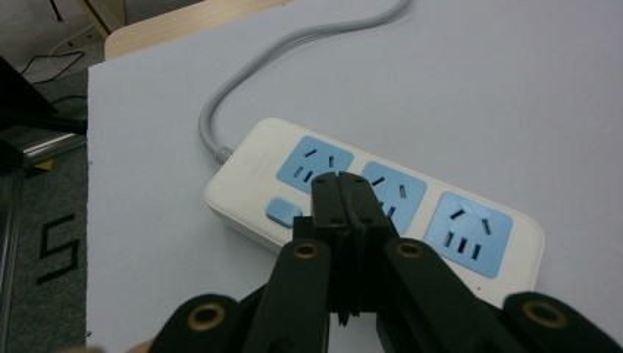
| the blue switch at [284, 212] distance from pixel [297, 93] (inches) | 5 |
| the strip at [470, 228] z distance from camera (inches) | 6 |
| distant one of the blue switch at [284, 212], pixel [25, 74] | pixel [25, 74] |
| distance from pixel [216, 41] to the strip at [470, 228] (inches) | 11 |
| pixel [216, 41] z-depth (inches) | 12 |
| pixel [25, 74]–pixel [347, 230] distance (inches) | 80 |
| farther from camera (pixel [58, 136] vs pixel [179, 211]) | pixel [58, 136] |
